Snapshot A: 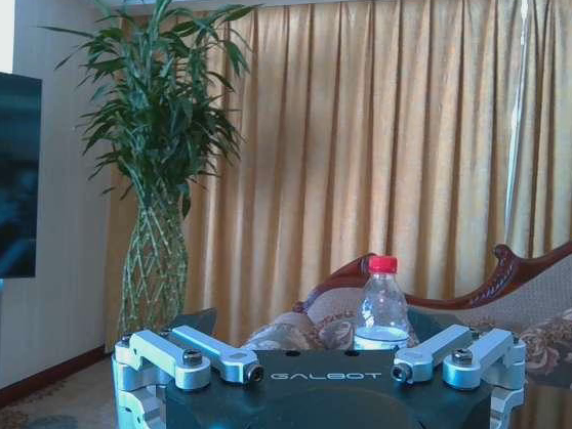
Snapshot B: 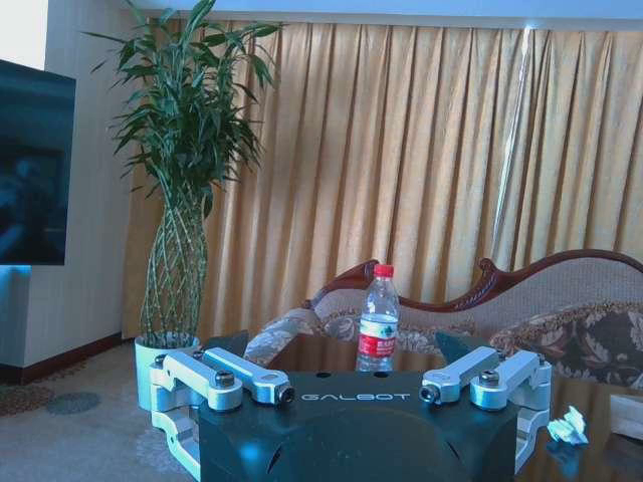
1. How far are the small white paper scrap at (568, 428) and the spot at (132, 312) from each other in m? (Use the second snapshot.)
about 2.95 m
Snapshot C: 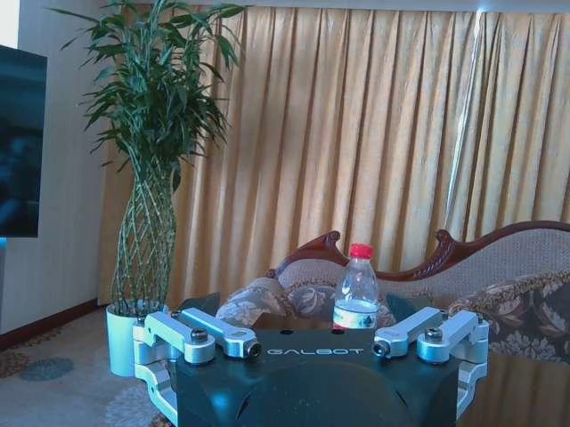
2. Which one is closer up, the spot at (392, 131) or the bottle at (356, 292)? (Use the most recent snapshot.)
the bottle at (356, 292)
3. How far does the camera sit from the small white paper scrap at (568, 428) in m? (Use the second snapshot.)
about 0.55 m
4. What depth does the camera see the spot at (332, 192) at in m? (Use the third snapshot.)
about 2.47 m
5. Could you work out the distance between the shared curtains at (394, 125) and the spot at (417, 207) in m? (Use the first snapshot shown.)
about 0.50 m
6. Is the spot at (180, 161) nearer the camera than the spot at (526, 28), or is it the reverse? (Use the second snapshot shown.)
the spot at (180, 161)
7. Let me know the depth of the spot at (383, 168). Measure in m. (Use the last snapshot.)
about 2.39 m
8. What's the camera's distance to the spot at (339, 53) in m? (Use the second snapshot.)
about 2.59 m
